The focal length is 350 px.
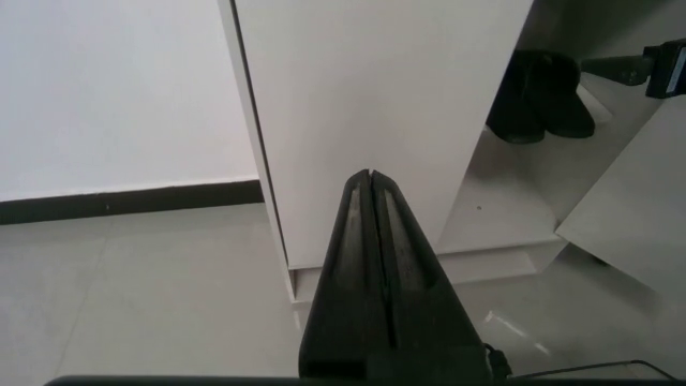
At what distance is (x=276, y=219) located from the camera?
1.333ft

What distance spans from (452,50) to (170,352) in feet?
1.938

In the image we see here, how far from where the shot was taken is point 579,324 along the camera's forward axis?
60.4 cm

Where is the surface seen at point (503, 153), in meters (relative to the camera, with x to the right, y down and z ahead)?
(0.302, -0.082, 0.650)

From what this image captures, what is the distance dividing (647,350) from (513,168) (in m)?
0.376

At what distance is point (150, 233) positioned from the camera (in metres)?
0.672

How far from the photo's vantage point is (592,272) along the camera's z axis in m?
0.657

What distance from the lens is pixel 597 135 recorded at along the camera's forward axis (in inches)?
18.49

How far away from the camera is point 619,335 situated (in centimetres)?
59.5

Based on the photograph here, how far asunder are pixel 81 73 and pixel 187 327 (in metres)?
0.423

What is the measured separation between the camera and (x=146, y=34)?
470 millimetres

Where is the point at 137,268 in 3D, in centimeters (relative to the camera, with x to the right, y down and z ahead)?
(-37.4, 13.0, 63.4)

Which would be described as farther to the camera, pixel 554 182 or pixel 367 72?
pixel 554 182

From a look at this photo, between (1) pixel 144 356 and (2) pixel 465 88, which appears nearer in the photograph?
(2) pixel 465 88

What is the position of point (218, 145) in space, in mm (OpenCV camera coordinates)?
(-216, -91, 608)

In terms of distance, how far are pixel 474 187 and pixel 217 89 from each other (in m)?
0.455

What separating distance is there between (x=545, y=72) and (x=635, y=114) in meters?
0.116

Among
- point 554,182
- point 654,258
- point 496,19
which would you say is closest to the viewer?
point 496,19

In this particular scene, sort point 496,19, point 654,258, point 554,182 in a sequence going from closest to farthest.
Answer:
point 496,19 → point 654,258 → point 554,182

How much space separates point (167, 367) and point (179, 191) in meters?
0.304

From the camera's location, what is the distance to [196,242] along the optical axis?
66.5 centimetres

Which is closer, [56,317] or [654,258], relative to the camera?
[654,258]

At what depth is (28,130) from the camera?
1.795 ft
